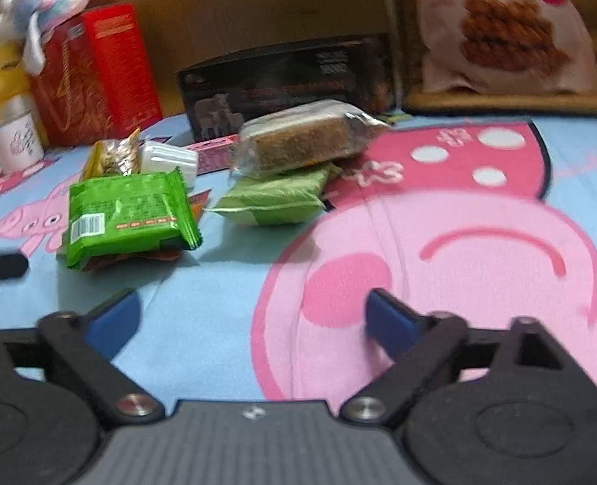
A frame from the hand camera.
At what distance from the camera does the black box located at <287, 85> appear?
13in.
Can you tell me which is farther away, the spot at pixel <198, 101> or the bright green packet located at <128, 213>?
The spot at pixel <198, 101>.
